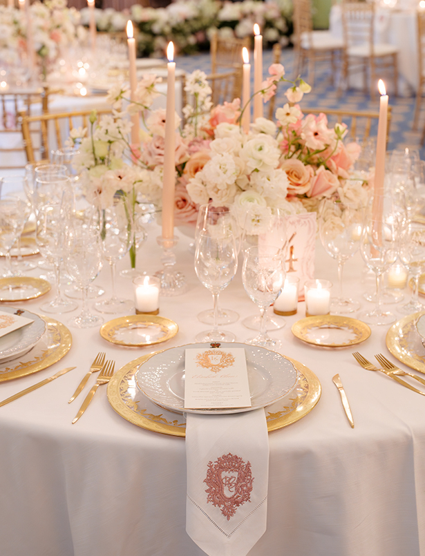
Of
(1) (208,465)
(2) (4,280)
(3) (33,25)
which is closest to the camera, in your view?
(1) (208,465)

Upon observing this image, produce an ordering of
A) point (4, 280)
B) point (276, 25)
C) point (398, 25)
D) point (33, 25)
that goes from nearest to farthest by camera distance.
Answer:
point (4, 280) < point (33, 25) < point (398, 25) < point (276, 25)

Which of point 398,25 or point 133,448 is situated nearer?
point 133,448

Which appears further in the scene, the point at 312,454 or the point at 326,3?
the point at 326,3

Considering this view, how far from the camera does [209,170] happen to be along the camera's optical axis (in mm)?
1473

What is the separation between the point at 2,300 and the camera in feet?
5.11

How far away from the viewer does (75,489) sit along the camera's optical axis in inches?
43.4

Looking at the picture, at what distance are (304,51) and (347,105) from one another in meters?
1.79

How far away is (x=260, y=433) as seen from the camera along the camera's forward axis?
1.03m

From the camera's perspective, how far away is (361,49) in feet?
27.6

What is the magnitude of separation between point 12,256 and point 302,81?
0.96 metres

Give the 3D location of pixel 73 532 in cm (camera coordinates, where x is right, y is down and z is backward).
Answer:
(-25, 45, -112)

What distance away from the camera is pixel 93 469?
1.07 meters

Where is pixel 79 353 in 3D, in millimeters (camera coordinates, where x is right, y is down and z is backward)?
(-280, 159, -1333)

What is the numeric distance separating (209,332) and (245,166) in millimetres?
414

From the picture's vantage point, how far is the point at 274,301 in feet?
4.84

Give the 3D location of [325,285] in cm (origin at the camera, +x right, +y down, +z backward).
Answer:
(27, 2, -149)

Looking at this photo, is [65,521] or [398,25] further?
[398,25]

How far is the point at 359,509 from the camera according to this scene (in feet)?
3.59

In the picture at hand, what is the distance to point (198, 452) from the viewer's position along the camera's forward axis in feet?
3.32

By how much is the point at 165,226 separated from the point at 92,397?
0.57m

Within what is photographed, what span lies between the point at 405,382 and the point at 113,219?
0.81 m

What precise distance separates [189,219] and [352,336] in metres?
0.54
